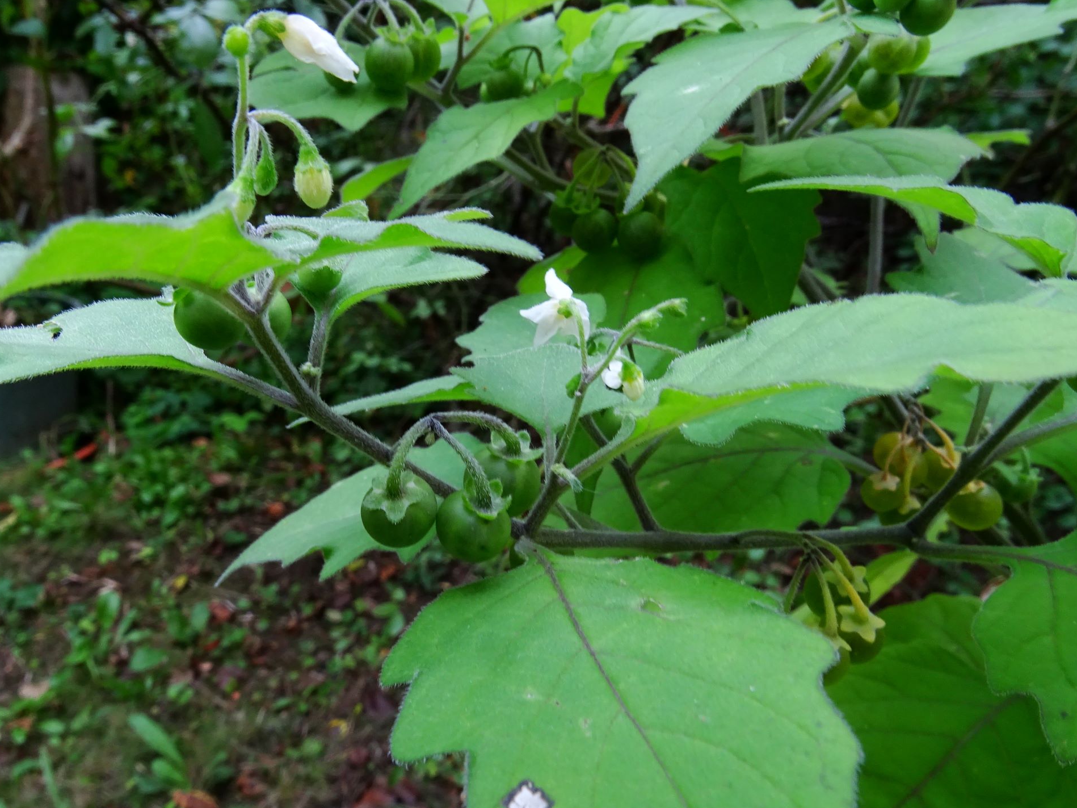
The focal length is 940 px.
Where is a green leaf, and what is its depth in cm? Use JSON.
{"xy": [969, 207], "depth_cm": 17.8}
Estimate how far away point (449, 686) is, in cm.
16.4
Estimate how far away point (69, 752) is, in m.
0.707
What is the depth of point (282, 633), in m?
0.797
